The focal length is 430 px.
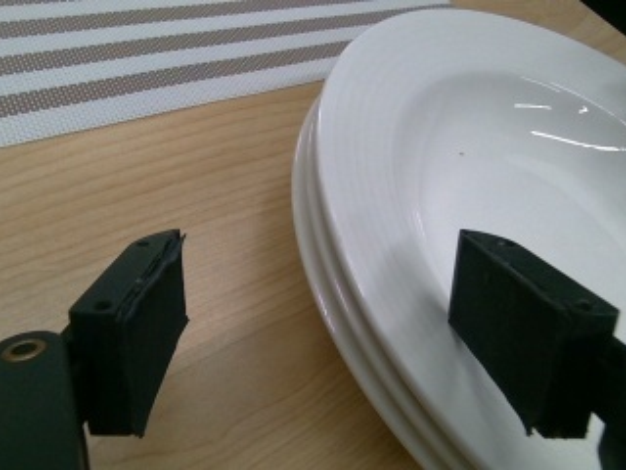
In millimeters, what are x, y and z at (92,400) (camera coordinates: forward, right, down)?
(70, -38, 29)

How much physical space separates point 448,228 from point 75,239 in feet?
0.437

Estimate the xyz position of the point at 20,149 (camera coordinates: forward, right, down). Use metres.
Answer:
(0.146, -0.106, -0.031)

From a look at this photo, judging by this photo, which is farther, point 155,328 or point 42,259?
point 42,259

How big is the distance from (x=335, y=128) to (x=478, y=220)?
0.078m

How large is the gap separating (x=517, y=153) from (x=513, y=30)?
0.056m

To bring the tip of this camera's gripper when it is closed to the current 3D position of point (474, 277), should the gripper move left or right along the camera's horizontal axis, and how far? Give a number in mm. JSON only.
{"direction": "right", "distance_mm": 30}

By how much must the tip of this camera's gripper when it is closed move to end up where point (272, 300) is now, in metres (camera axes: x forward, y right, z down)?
(0.034, -0.015, 0.015)

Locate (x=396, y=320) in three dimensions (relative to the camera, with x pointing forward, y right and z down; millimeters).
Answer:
(105, 20, 21)

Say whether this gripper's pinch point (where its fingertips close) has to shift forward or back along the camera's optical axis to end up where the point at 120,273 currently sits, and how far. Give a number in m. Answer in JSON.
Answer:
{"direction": "back", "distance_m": 0.035}

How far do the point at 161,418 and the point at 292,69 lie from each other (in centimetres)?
17.4

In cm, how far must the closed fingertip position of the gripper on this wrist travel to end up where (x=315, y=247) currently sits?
0.7

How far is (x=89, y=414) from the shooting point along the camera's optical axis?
7.1cm

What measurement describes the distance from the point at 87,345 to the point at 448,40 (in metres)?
0.175

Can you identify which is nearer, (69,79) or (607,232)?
(69,79)

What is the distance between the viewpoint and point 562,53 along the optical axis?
20.6cm

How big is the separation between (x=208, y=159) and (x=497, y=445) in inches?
5.36

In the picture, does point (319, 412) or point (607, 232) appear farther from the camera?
point (607, 232)

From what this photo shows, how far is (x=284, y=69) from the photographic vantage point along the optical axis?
0.217m

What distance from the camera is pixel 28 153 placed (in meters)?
0.147

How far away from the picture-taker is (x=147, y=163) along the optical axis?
0.528ft

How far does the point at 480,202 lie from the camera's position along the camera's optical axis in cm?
17.8

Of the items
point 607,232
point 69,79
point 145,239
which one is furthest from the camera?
point 607,232

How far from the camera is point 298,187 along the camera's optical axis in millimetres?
131

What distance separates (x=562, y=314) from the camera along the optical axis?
6.4cm

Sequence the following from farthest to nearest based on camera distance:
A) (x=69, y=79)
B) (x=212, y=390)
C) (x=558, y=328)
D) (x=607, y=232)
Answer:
(x=607, y=232) > (x=69, y=79) > (x=212, y=390) > (x=558, y=328)

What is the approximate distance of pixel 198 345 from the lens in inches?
5.18
